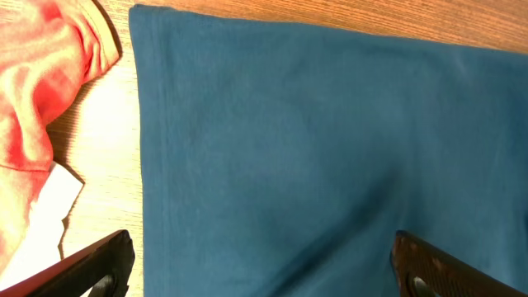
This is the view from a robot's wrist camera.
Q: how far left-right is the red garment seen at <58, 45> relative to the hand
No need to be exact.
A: Left by 14 centimetres
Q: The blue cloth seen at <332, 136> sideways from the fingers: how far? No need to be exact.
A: Right by 6 centimetres
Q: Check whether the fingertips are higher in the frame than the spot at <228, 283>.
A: Yes
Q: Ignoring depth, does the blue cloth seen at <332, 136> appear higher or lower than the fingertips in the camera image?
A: Higher
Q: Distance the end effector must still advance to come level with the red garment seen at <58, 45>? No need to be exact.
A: Approximately 12 centimetres
